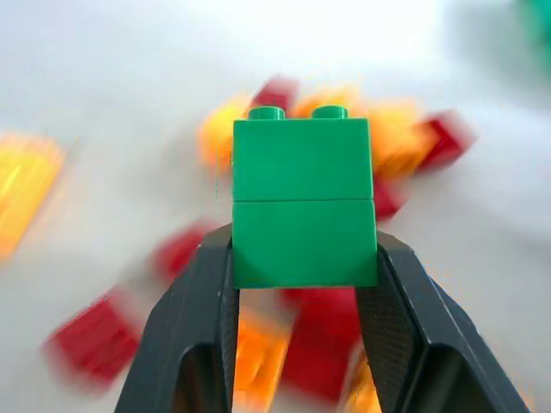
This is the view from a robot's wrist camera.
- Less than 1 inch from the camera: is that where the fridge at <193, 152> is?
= not in the image
- Find a green block and give the pixel.
= <305, 203>
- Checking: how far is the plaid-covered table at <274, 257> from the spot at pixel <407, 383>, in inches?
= not in this picture
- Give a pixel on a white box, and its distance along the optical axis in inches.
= no white box in this image
